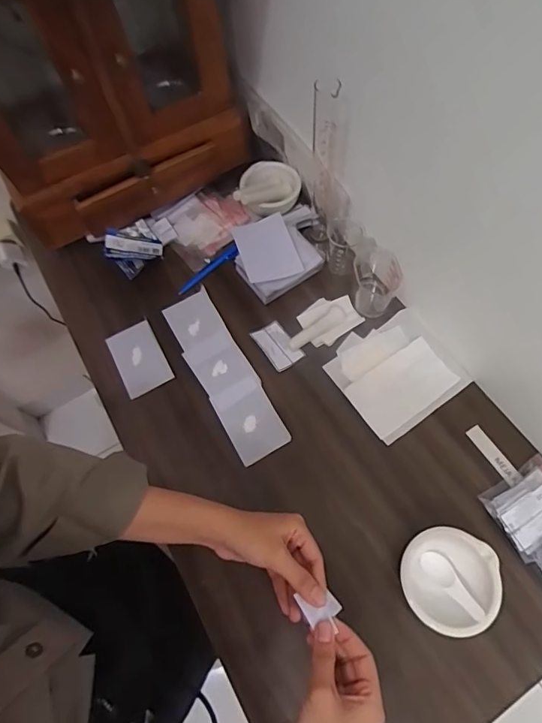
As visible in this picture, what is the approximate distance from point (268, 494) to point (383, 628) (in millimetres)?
192

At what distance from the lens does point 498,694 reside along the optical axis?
0.46 metres

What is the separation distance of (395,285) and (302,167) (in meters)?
0.28

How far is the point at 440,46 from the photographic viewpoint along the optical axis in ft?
1.60

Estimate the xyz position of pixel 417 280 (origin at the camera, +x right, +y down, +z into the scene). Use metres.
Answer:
(0.211, -0.117, 0.635)

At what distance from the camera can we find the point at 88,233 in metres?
0.73

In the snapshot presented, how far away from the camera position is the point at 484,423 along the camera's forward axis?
58.6 cm

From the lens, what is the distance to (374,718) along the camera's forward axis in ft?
1.16

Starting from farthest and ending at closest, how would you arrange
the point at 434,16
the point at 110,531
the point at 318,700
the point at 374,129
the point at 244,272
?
the point at 244,272, the point at 374,129, the point at 434,16, the point at 110,531, the point at 318,700

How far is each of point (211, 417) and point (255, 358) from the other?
0.11 metres

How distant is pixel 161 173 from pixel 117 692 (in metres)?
0.67

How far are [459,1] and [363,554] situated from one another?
0.61 m

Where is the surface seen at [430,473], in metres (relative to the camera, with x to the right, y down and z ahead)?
(0.200, 0.140, 0.561)

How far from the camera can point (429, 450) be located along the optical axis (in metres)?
0.57

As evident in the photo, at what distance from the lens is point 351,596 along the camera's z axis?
511 mm

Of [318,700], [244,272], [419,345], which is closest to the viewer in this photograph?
[318,700]

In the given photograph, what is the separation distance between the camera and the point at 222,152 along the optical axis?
72.5 cm

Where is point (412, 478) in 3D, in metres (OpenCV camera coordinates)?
(0.177, 0.146, 0.560)

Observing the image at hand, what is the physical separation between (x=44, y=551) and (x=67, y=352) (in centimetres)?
94.6

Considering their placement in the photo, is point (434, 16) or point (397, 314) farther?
point (397, 314)

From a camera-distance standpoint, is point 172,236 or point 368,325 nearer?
point 368,325

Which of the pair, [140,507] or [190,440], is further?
[190,440]

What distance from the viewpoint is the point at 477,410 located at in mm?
594
